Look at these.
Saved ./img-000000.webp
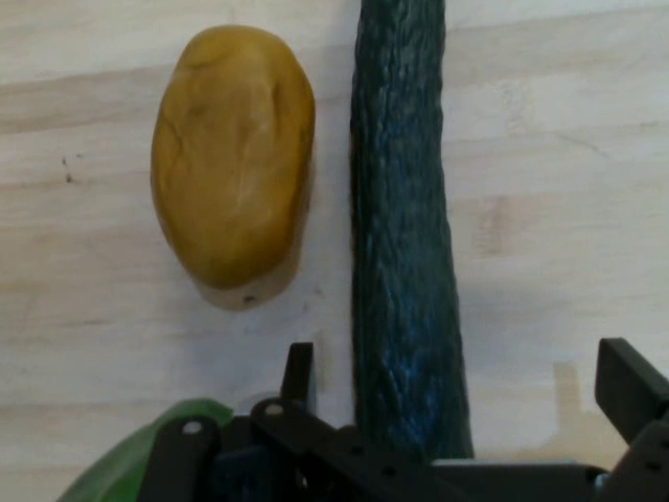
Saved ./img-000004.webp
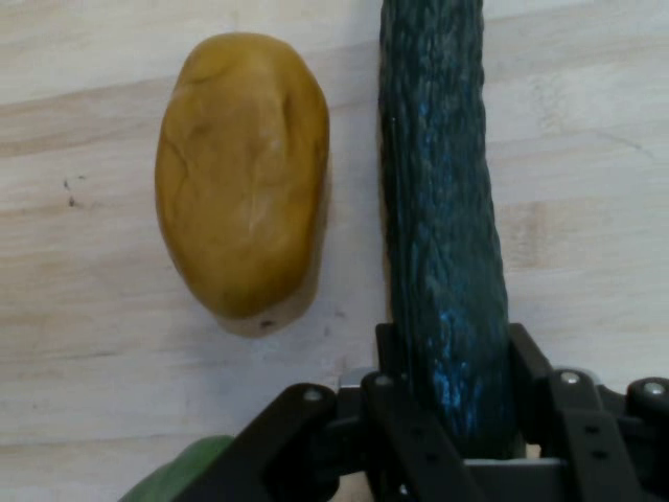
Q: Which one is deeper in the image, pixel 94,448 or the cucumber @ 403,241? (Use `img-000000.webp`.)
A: My answer is pixel 94,448.
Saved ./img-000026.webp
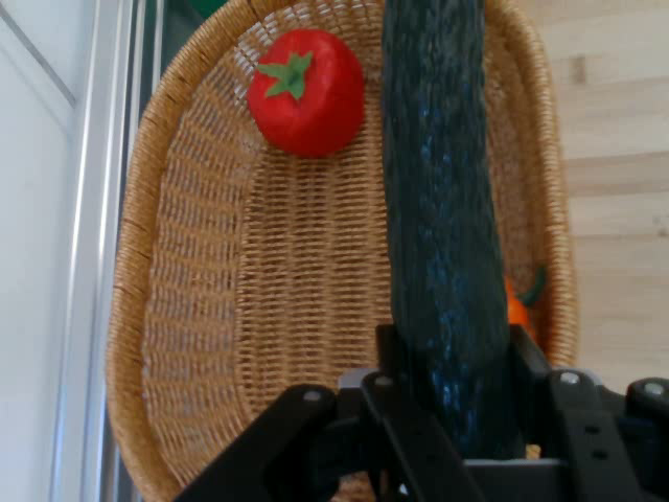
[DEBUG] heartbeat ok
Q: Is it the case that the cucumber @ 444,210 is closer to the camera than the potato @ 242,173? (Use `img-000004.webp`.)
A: yes
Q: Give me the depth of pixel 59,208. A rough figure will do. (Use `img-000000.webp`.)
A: Roughly 273 millimetres.
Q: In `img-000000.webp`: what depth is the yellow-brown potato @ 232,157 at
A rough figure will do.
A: Around 204 millimetres.
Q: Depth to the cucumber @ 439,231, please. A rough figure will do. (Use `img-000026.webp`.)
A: Roughly 154 millimetres.
